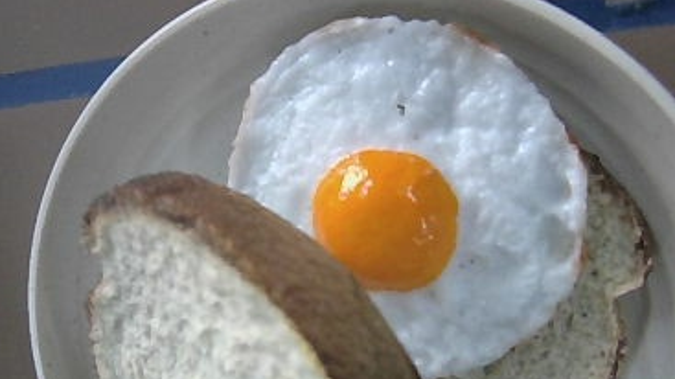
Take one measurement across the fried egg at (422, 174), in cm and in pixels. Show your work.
Real size ≈ 9.0 cm
Opposite edges: (292, 44), (554, 306)
Apparent size = sqrt((554 - 292)^2 + (306 - 44)^2) = 371 px
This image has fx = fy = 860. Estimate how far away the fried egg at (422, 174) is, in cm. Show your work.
Depth = focal length * real size / apparent size = 860 * 9.0 / 371 = 20.9 cm
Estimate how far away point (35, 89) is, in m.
0.265
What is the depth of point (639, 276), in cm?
20.0
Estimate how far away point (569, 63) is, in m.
0.191
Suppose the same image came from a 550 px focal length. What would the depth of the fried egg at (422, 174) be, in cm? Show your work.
Depth = focal length * real size / apparent size = 550 * 9.0 / 371 = 13.3 cm
